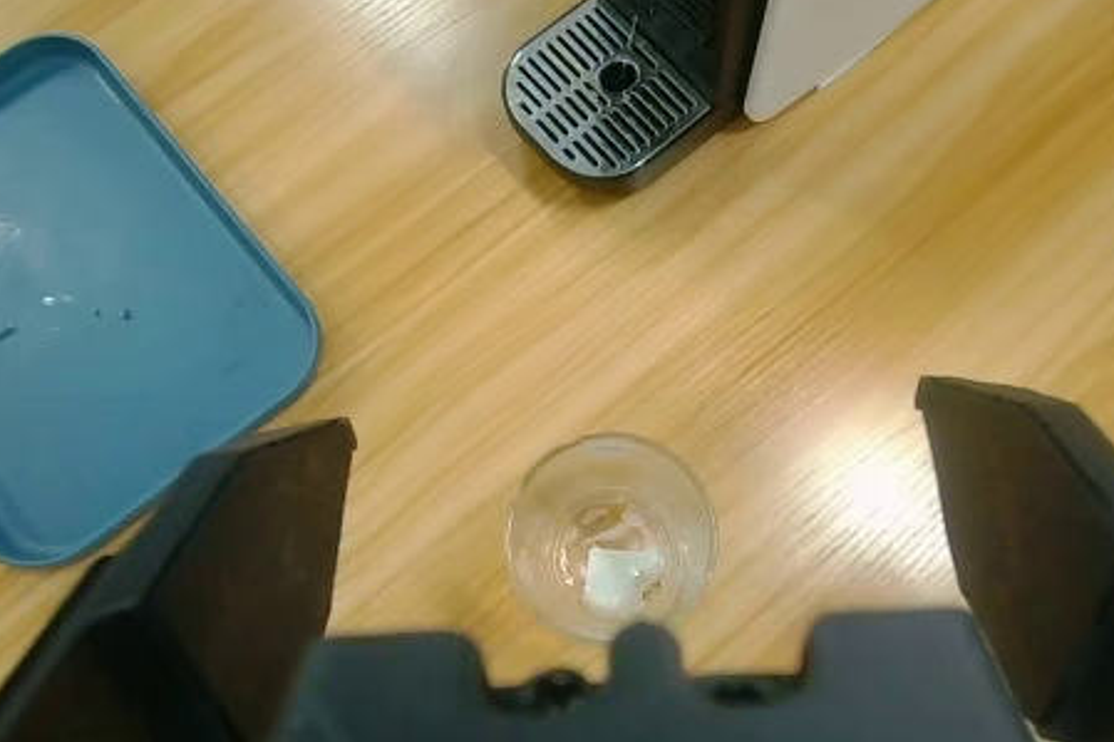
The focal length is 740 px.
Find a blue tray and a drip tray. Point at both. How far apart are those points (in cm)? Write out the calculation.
Blue tray: at (65, 316), depth ~ 34.2 cm
Drip tray: at (596, 98), depth ~ 34.4 cm
Difference in the image plane ~ 26.8 cm
Depth difference = 34.4 - 34.2 = 0.2 cm
Total distance = sqrt(difference in the image plane**2 + depth difference**2) = sqrt(26.8**2 + 0.2**2) = 26.8 cm
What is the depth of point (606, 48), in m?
0.348
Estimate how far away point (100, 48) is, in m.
0.371
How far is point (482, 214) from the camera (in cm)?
35.8
